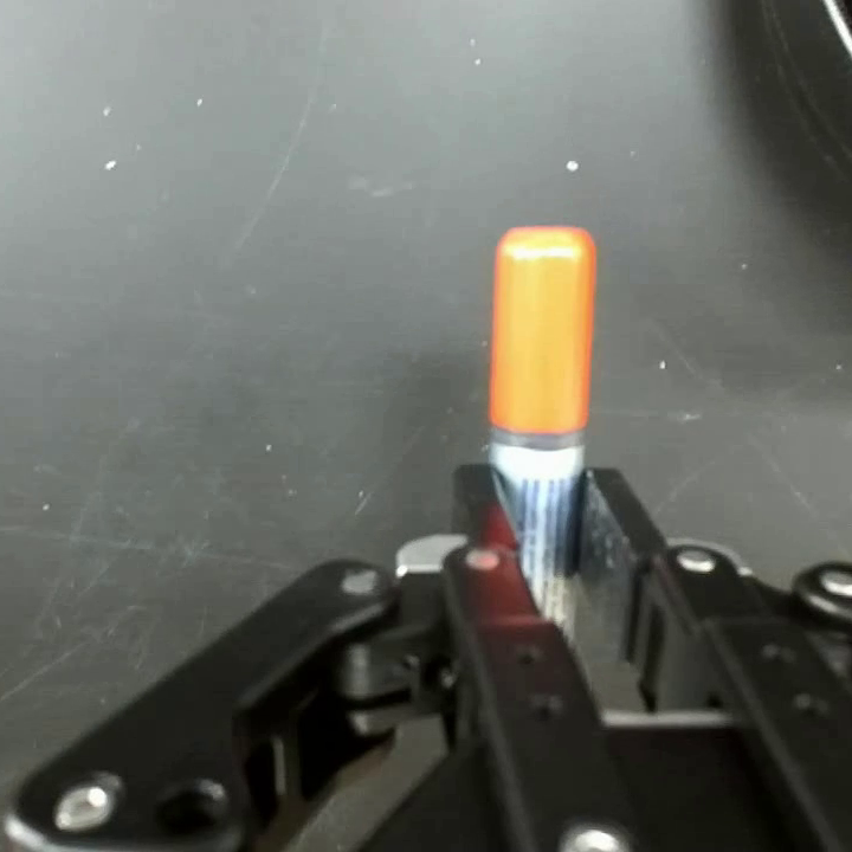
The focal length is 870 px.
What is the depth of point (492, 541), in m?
0.14
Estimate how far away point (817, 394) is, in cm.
24.4
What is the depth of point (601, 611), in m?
0.16
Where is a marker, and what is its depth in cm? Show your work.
Position in the image: (543, 264)
Opposite edges: (491, 424), (584, 429)
Size in pixels = sqrt((584 - 491)**2 + (429 - 424)**2) = 93 px
Real size ~ 1.8 cm
Depth = focal length * real size / size in pixels = 870 * 1.8 / 93 = 16.8 cm
